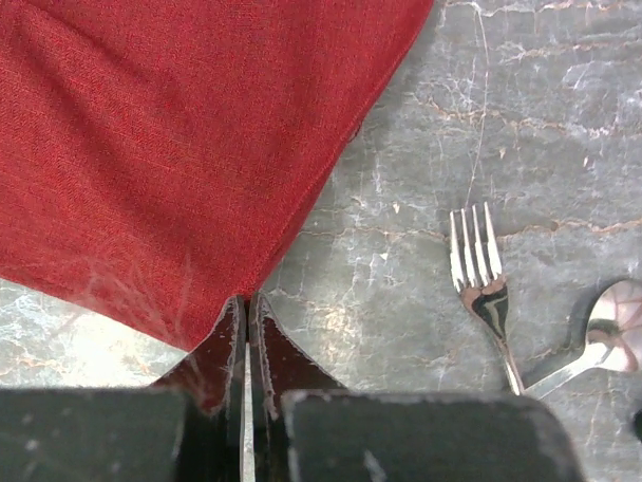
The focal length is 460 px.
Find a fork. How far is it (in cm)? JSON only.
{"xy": [482, 288], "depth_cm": 21.8}
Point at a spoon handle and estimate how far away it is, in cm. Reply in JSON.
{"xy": [587, 362], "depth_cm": 20.4}
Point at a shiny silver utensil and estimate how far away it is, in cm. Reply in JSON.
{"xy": [630, 325], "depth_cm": 20.7}
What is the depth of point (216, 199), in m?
0.221
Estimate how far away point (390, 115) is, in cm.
22.3
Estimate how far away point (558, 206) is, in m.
0.218
